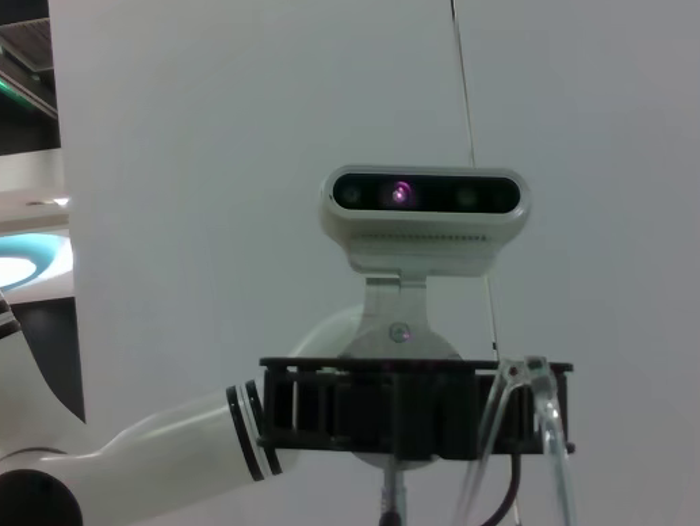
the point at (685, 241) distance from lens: 0.75 metres
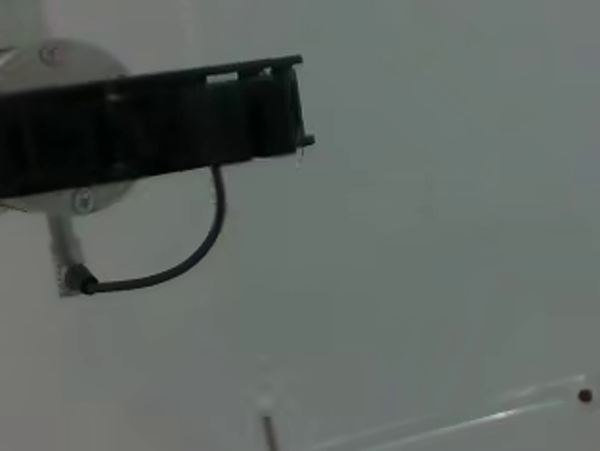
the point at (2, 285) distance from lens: 0.80 metres
